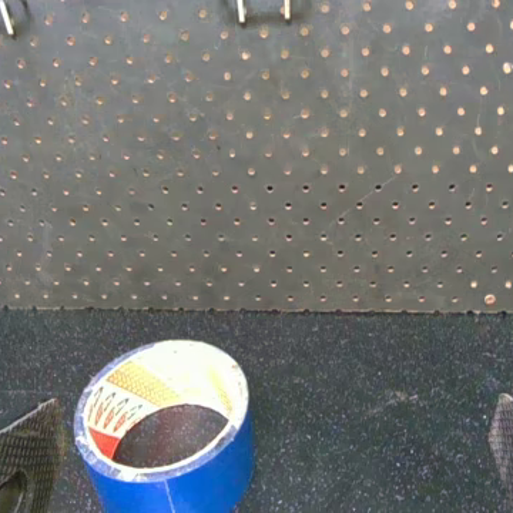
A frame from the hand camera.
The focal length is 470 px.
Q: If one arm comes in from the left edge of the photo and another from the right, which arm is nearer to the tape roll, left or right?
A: left
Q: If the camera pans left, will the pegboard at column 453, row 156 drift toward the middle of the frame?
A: no
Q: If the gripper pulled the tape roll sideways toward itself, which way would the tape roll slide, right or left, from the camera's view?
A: right
